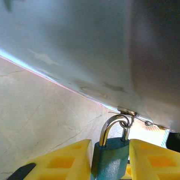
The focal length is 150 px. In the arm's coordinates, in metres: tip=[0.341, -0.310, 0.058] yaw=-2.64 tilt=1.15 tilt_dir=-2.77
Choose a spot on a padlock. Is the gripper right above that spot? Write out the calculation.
Padlock: pixel (108, 159)
Spot straight below the gripper: (110, 146)
Gap right in the picture ≈ -0.008 m
Gap up in the picture ≈ -0.001 m
Picture right, in the arm's axes = (cos(yaw), sin(yaw)) = (cos(-2.64), sin(-2.64)) = (-0.877, -0.481)
Picture up, in the arm's axes = (-sin(yaw), cos(yaw)) = (0.481, -0.877)
Move = gap right * picture right + gap up * picture up = -0.008 * (-0.877, -0.481) + (-0.001) * (0.481, -0.877) = (0.007, 0.005) m
Goal = tip + move = (0.341, -0.310) + (0.007, 0.005) = (0.348, -0.305) m
Distance to move = sqrt(0.007^2 + 0.005^2) = 0.009 m
Lined up (within 0.02 m)? 0.009 < 0.02, so yes
